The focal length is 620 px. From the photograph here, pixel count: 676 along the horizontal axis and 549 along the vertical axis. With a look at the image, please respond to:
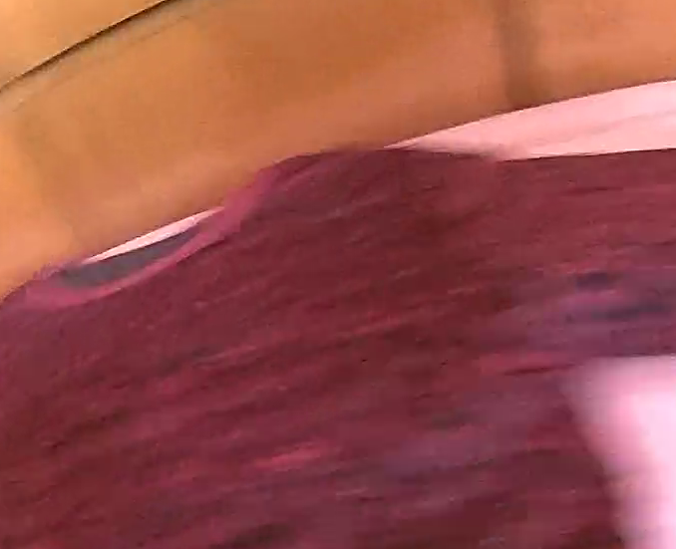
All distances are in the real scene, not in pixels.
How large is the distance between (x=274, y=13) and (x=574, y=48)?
24.9cm

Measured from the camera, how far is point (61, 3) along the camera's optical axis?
0.421 meters

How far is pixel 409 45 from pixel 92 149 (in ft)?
0.893

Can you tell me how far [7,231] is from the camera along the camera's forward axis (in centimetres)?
50.4

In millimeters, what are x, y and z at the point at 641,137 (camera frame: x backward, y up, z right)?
(-372, 103, 200)

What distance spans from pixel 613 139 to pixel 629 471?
278 mm

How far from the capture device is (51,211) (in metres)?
0.506

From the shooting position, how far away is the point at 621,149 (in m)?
0.363

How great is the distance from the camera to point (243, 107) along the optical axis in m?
0.488

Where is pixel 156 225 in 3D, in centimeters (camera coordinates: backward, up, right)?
(-53.0, 4.8, -16.0)

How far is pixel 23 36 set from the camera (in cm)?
42.7

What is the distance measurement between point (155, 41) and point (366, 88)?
17.3 centimetres

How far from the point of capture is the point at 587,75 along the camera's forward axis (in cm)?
49.5

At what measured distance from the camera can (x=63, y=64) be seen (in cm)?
44.5

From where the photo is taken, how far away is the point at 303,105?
0.493m

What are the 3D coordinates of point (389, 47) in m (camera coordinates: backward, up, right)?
(-0.480, 0.189, 0.040)

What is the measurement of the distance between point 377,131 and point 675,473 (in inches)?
15.61

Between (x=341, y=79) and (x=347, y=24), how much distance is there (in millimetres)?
47
